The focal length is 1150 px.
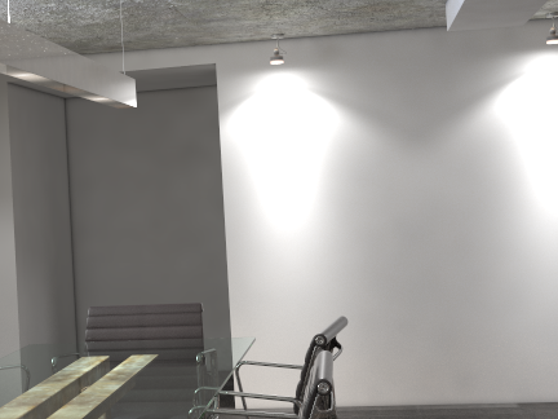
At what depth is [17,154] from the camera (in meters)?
7.00

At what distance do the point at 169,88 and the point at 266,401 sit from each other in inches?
98.1

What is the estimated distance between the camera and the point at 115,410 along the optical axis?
3.07m

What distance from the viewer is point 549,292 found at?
6644mm

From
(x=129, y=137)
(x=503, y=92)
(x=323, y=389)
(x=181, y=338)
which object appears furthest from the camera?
(x=129, y=137)

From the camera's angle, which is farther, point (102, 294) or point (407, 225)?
point (102, 294)

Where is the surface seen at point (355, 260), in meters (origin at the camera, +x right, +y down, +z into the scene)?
(0.44, 0.29, 6.72)

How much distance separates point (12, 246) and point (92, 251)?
4.53ft

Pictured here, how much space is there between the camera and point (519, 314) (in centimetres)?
666

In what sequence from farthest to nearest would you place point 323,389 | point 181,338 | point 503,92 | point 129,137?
point 129,137, point 503,92, point 181,338, point 323,389

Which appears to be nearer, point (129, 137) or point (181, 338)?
point (181, 338)

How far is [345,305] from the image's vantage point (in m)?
6.73

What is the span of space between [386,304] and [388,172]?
0.76m

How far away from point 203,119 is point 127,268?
120cm

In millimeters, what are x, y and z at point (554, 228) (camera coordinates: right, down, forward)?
(1538, 99, 6635)

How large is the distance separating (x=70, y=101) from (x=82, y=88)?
4702 millimetres

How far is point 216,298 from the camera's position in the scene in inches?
321

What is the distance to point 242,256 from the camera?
6.77 m

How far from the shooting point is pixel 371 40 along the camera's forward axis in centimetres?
668

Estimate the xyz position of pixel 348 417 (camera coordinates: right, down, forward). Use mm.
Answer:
(372, 1136, 6445)

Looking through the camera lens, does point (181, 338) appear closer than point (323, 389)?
No

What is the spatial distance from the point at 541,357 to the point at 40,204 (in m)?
3.25

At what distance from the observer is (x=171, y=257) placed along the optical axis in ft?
26.8
